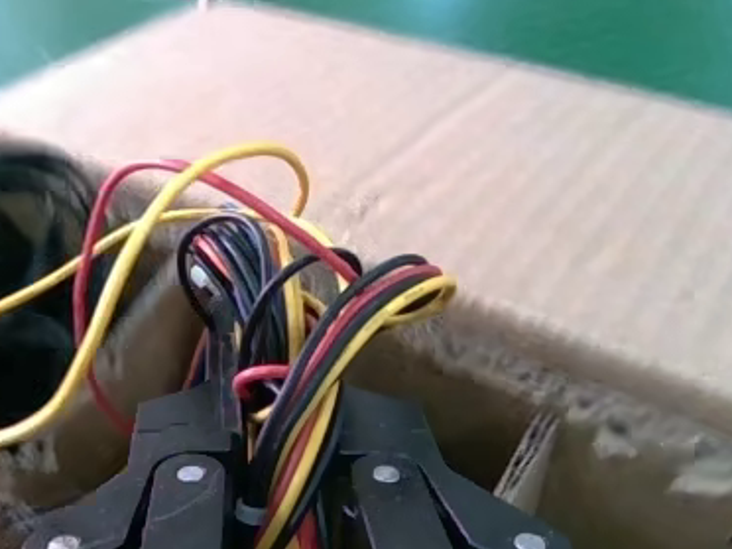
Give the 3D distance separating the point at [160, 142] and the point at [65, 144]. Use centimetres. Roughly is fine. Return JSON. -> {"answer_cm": 3}
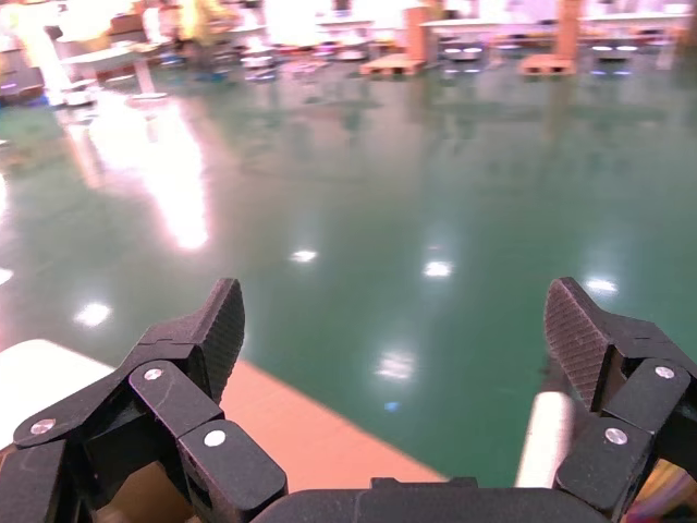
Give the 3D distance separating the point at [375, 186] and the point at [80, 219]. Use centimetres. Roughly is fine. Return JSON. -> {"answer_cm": 199}
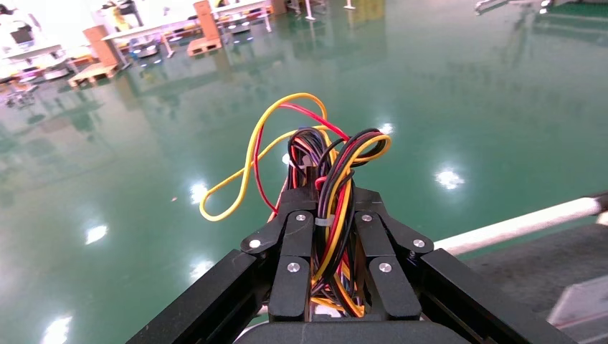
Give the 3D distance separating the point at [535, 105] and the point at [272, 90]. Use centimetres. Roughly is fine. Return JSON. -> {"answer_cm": 275}
